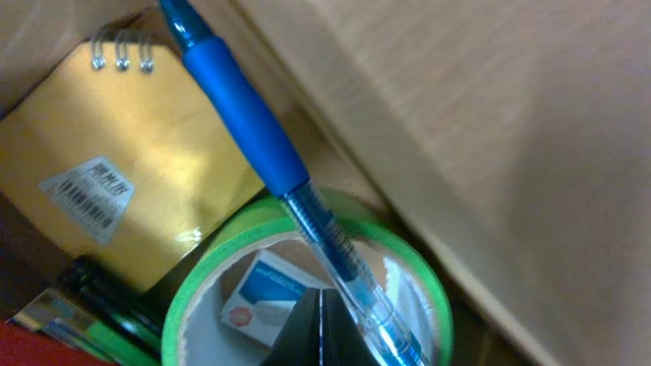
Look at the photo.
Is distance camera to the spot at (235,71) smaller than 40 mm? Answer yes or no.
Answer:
No.
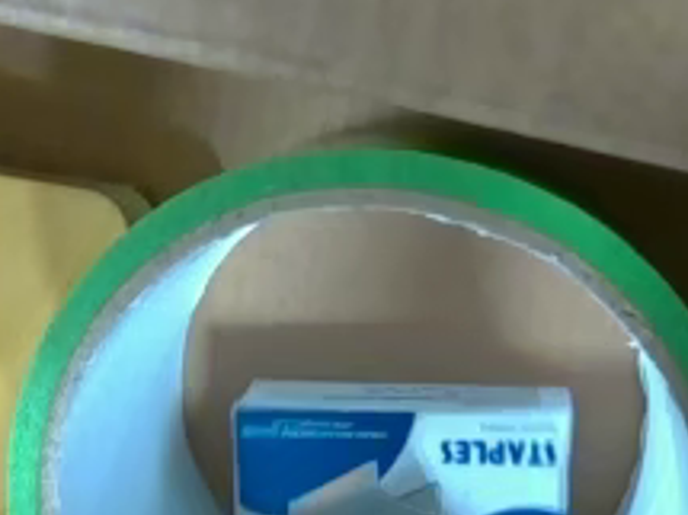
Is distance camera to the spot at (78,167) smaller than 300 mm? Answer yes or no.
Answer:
Yes.
